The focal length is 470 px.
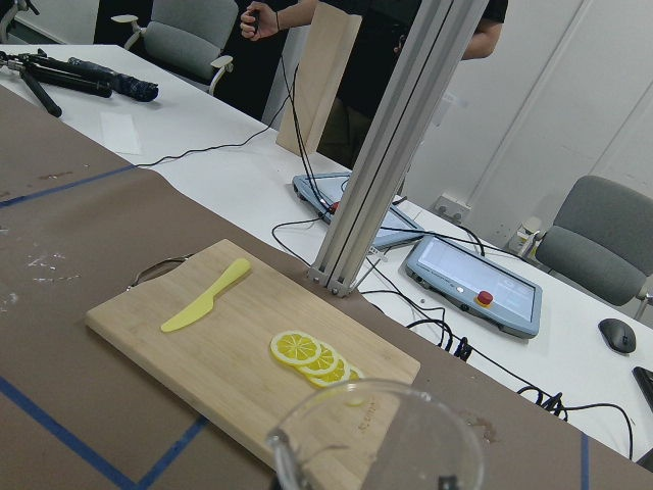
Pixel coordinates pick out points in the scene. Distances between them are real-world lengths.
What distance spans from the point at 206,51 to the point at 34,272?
2.25m

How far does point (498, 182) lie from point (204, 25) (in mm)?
1749

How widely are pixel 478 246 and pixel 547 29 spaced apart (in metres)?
1.41

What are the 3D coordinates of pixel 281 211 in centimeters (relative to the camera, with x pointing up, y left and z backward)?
(7.1, 10.5, -105.9)

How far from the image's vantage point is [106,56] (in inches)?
58.86

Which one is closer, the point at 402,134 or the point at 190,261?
the point at 402,134

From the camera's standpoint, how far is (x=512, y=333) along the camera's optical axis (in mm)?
954

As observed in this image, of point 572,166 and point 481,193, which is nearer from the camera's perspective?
point 572,166

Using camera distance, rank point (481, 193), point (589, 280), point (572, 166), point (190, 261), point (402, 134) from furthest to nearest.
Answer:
1. point (481, 193)
2. point (572, 166)
3. point (589, 280)
4. point (190, 261)
5. point (402, 134)

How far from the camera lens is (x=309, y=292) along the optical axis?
654 mm

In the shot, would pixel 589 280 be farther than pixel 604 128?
No

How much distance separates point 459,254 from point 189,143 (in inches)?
28.33

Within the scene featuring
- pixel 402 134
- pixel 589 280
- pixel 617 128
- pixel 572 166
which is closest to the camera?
pixel 402 134

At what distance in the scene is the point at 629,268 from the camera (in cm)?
188.2

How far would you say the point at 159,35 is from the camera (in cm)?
251.3

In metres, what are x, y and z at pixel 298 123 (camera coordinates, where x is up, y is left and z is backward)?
(0.327, 0.080, -1.281)

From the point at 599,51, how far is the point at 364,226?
197.9cm

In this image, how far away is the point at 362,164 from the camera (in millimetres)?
600

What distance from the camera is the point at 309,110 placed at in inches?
51.18

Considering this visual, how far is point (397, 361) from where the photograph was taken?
1.966 ft

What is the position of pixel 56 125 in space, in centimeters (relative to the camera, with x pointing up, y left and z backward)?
(21.0, 48.0, -83.3)

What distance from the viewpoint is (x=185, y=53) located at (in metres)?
2.51

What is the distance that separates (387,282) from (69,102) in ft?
2.88
